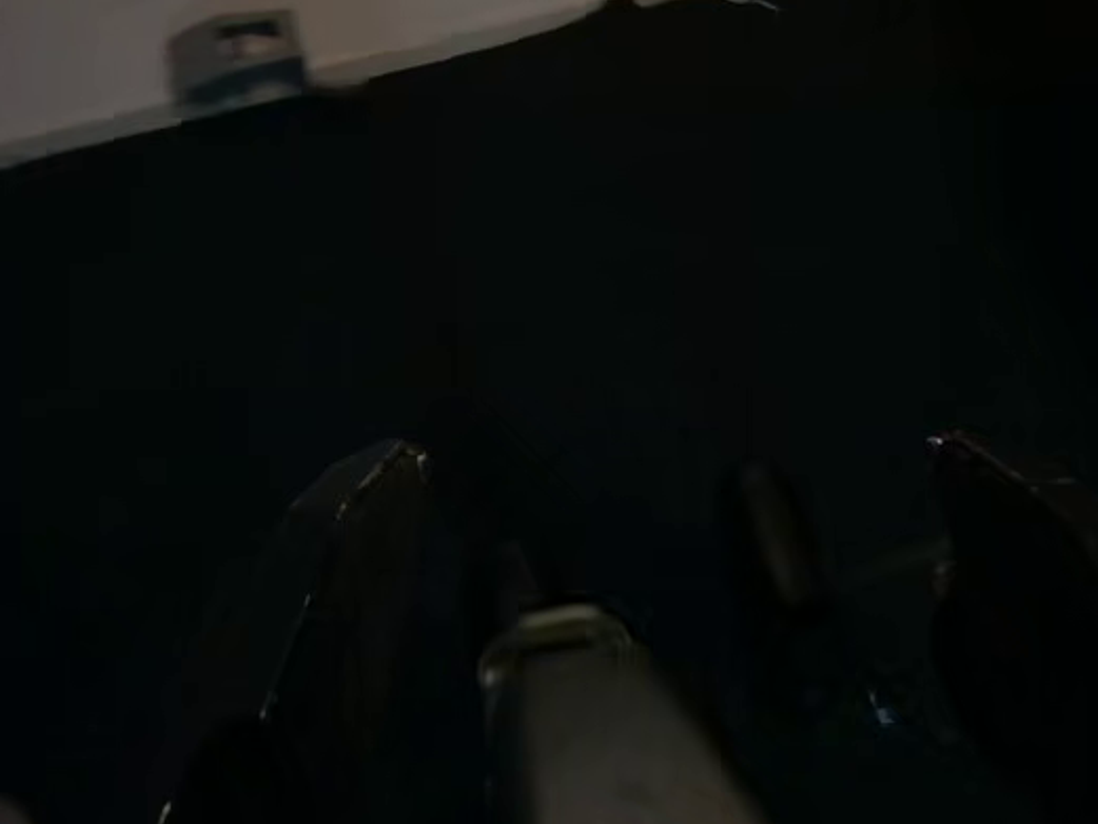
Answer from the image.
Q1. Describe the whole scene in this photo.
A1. The photo is very dark, with most of the view taken up by a black area. A pale surface shows across the upper left with a small boxy thing at its edge, and dark pointed jaws reach in from below on both sides. Between the jaws, a blurry greyish object extends up from the bottom edge.

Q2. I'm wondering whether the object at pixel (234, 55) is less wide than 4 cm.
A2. no

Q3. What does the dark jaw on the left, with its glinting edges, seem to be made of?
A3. Dark plastic or metal

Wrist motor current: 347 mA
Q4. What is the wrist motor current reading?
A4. 347 mA

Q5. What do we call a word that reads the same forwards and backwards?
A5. It is called a palindrome.

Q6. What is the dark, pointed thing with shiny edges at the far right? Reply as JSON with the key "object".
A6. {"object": "gripper jaw"}

